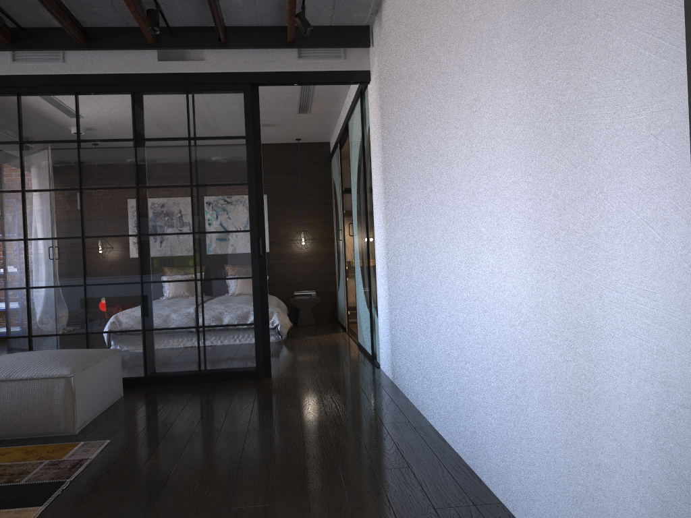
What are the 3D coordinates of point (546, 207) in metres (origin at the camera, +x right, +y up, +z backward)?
(0.58, 0.16, -1.73)

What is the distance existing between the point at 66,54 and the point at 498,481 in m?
4.35

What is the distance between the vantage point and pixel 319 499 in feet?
7.58

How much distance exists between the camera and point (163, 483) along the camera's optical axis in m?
2.55

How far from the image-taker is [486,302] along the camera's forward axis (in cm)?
228

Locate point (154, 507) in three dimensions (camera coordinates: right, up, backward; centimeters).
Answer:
(-74, -94, -230)

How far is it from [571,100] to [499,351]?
96cm

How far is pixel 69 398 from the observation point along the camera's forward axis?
133 inches

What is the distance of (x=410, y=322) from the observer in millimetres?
3712

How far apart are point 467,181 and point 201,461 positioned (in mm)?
1774

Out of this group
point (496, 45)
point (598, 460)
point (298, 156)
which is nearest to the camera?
point (598, 460)

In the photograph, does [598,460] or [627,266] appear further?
[598,460]

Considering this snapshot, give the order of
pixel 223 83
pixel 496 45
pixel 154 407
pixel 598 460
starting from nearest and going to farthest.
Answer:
pixel 598 460 → pixel 496 45 → pixel 154 407 → pixel 223 83

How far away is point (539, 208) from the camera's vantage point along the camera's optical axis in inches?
69.8

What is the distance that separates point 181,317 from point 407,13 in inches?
111

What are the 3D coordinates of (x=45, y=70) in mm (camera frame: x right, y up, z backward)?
(-2306, 1480, -4601)

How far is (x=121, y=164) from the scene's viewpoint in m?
4.69

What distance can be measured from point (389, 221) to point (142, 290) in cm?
201

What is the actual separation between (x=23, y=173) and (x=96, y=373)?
6.14 ft

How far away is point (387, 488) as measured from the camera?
2.39m

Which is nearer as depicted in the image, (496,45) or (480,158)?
(496,45)

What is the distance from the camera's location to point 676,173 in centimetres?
115

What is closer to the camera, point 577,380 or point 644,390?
point 644,390
